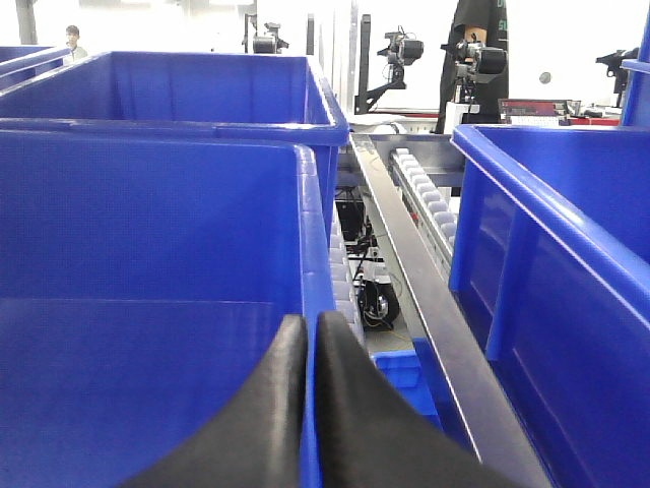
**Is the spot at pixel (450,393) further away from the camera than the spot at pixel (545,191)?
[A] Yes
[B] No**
A

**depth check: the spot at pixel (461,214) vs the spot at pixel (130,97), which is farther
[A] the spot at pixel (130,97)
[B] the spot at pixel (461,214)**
A

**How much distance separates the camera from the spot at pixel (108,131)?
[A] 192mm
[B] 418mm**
B

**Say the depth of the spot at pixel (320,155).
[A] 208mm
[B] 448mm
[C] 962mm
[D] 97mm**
B

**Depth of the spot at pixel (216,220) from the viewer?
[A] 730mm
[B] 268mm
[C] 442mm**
C

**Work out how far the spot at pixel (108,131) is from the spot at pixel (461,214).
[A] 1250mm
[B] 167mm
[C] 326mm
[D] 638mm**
C

